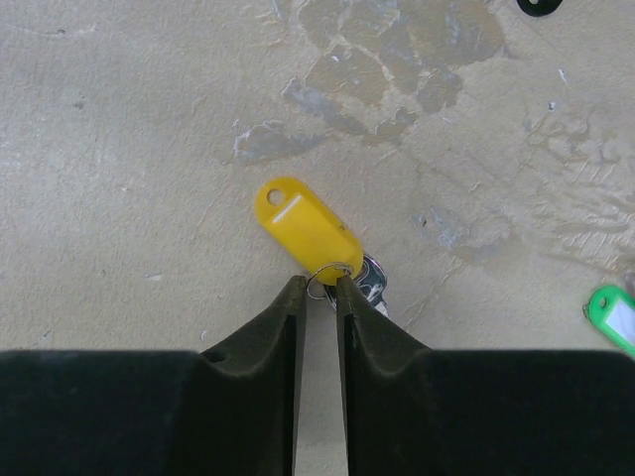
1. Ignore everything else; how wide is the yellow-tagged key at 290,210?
~2.1 centimetres
